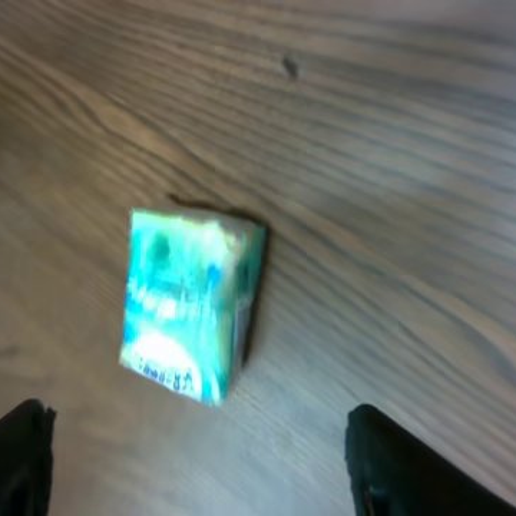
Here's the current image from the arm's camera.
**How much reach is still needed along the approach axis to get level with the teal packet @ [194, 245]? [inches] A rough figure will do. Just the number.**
4

